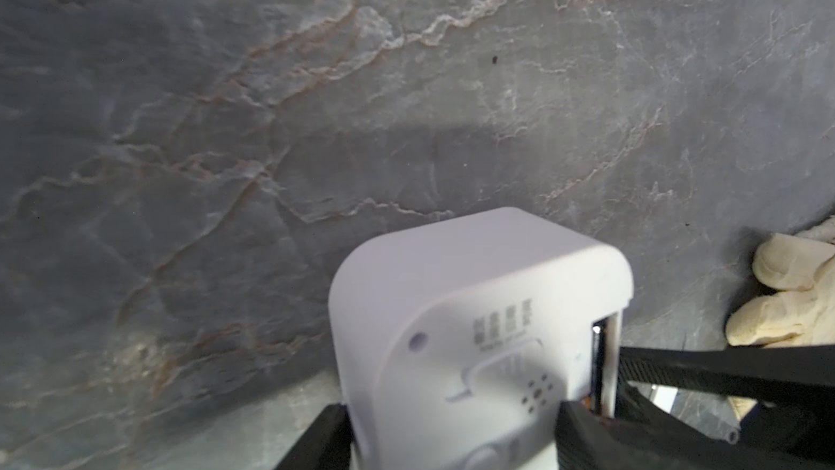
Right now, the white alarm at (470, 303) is 43 millimeters from the gripper tips.
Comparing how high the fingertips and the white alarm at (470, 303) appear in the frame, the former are lower.
